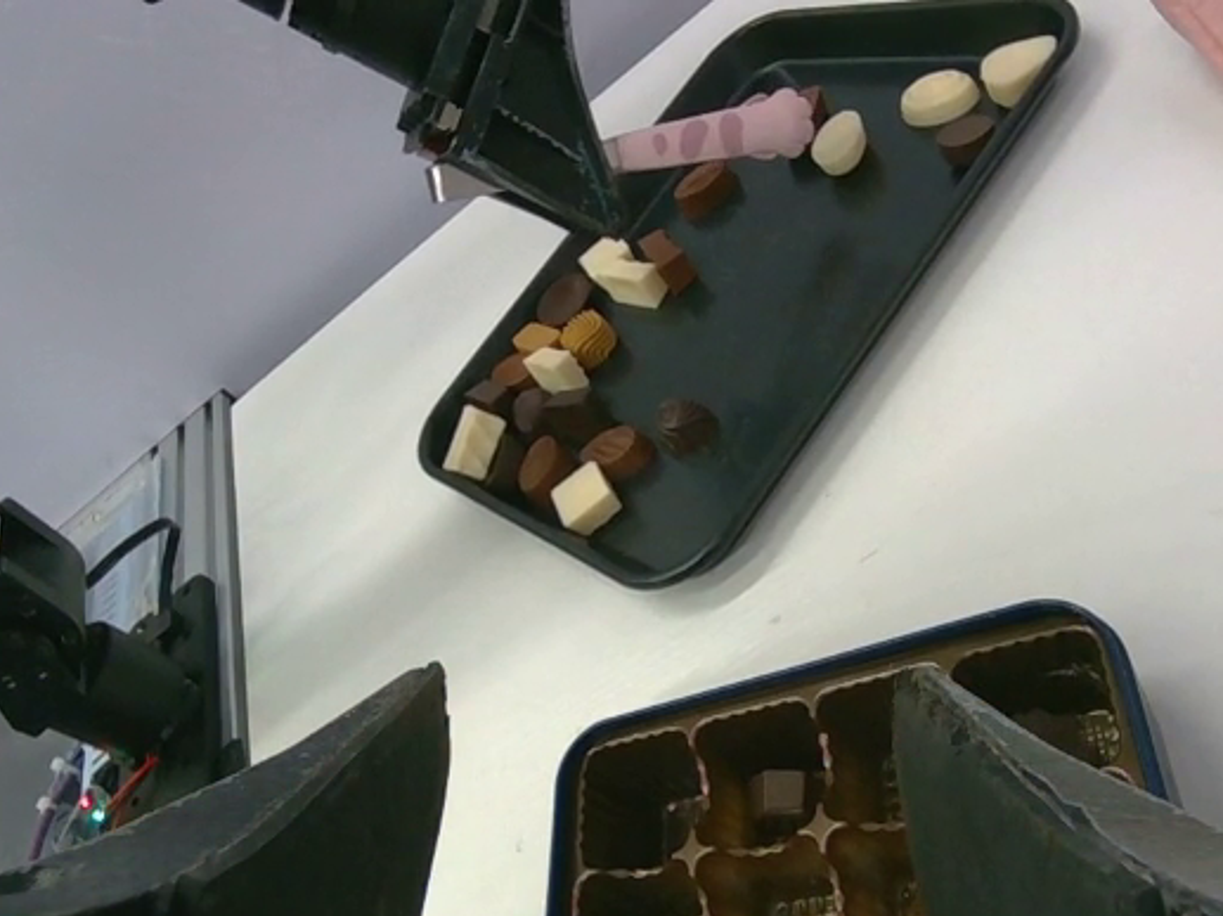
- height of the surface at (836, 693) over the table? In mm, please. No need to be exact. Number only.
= 49
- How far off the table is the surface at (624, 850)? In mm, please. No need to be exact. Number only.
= 31
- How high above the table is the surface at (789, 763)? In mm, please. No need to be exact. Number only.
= 22
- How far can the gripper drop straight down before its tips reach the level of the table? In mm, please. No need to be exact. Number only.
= 201
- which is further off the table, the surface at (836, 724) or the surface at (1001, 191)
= surface at (836, 724)
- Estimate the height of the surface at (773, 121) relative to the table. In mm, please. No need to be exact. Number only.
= 65
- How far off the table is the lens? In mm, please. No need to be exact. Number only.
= 314
